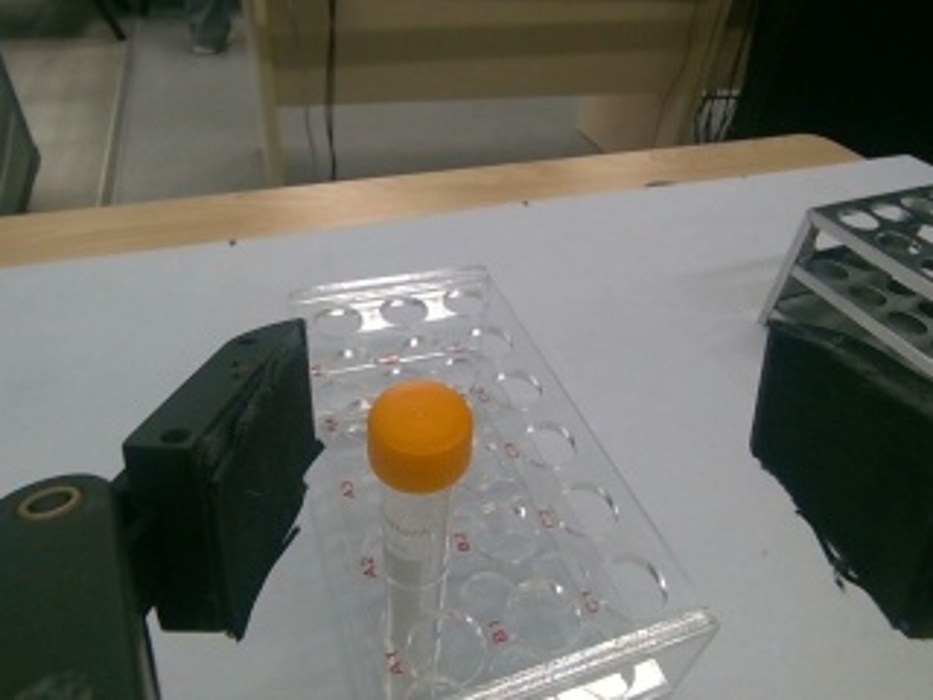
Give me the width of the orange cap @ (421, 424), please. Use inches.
0.8 in
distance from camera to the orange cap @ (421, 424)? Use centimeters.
12.2 cm
